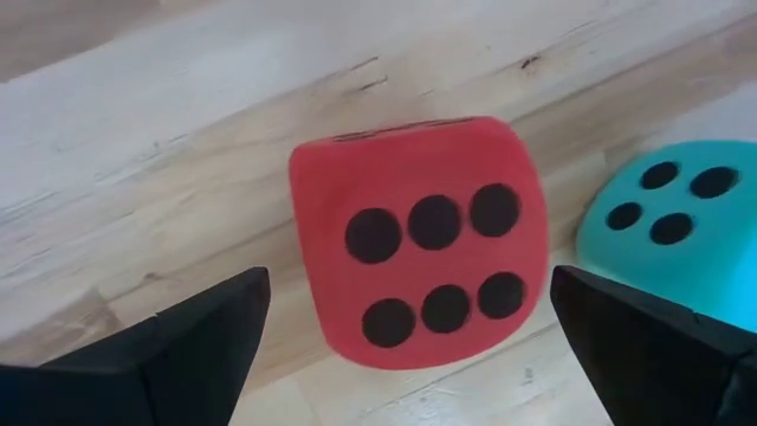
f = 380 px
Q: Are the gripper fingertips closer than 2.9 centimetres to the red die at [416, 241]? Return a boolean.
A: True
